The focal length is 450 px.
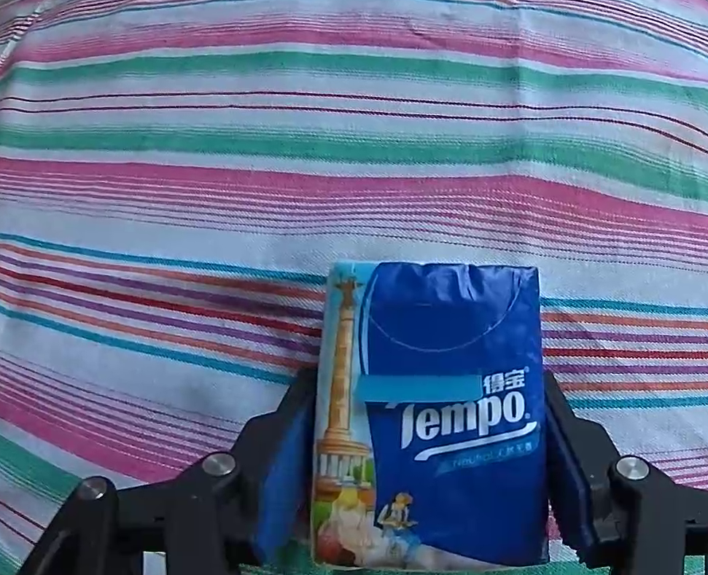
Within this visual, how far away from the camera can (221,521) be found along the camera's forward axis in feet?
0.231

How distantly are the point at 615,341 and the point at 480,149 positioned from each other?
8.0 cm

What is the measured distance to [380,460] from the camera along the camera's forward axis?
9.4 cm

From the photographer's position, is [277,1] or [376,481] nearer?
[376,481]

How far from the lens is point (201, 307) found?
0.137 metres

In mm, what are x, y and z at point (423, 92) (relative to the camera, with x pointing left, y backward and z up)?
(-25, -160, 75)

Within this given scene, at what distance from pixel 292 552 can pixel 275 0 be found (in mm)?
233

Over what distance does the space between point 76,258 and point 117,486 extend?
85mm

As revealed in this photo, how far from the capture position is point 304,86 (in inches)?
6.60

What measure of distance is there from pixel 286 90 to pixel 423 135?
6.1cm

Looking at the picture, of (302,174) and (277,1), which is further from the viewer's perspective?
(277,1)

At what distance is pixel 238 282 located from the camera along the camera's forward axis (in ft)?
0.454

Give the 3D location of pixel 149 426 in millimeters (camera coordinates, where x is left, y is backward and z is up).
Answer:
(64, -123, -43)

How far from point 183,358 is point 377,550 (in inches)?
3.14

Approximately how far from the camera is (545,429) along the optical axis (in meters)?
0.091

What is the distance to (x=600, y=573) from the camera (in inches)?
3.65

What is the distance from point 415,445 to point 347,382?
21mm

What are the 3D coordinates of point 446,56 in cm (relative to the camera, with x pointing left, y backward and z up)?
(-3.6, -16.6, 9.6)

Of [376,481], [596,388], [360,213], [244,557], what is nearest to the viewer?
[244,557]

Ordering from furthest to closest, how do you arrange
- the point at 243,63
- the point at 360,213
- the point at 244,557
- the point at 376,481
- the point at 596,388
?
the point at 243,63
the point at 360,213
the point at 596,388
the point at 376,481
the point at 244,557

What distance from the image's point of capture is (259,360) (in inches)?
5.06

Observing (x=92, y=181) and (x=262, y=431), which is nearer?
(x=262, y=431)

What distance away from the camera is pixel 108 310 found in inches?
5.50
